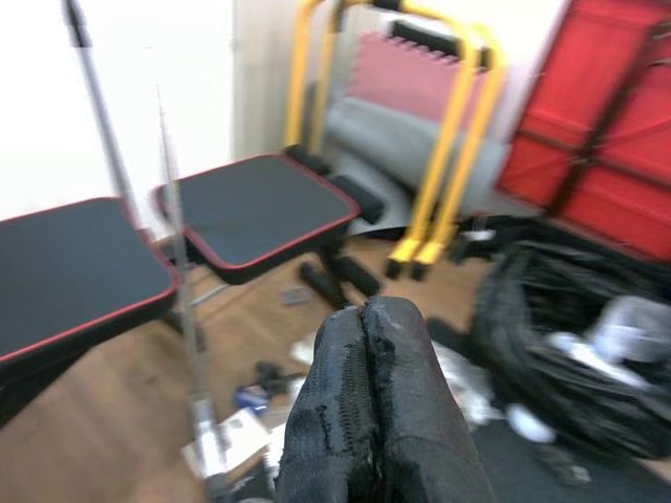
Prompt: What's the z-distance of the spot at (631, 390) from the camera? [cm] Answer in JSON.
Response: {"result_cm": 91.4}

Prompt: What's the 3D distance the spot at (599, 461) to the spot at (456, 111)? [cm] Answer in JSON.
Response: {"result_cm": 96.6}

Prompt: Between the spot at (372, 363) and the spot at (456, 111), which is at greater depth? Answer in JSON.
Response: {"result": "spot at (456, 111)"}

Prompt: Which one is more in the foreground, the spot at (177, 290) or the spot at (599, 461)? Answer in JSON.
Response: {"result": "spot at (177, 290)"}

